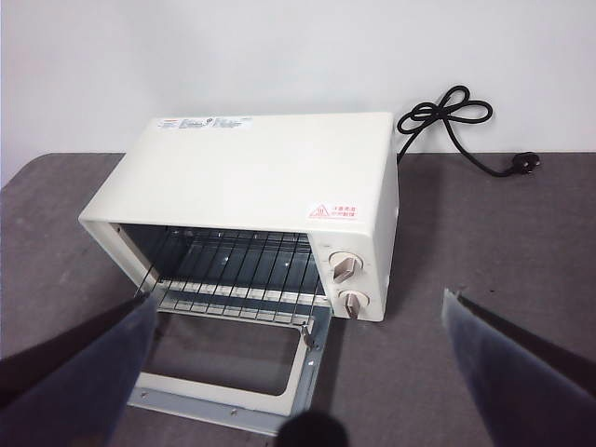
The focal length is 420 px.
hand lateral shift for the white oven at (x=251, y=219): Left: 0.06 m
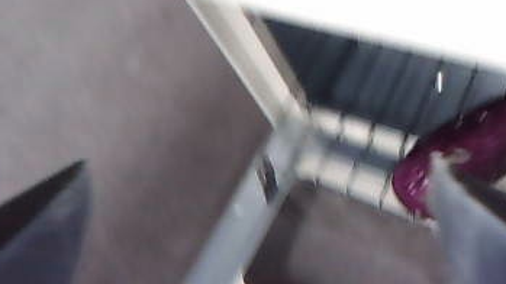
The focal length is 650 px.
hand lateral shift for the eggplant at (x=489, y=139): Right: 0.12 m
